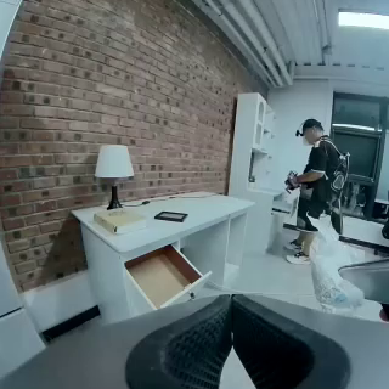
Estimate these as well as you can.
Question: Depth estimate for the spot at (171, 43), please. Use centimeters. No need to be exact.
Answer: Somewhere near 126 cm.

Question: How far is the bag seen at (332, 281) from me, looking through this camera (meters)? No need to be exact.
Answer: Close to 0.12 m.

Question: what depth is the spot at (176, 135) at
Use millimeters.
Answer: Its depth is about 1539 mm.

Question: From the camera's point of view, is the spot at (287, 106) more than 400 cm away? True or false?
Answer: false

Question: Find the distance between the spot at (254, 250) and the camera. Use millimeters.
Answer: Roughly 2039 mm from the viewpoint.

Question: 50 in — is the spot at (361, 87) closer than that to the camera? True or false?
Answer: false

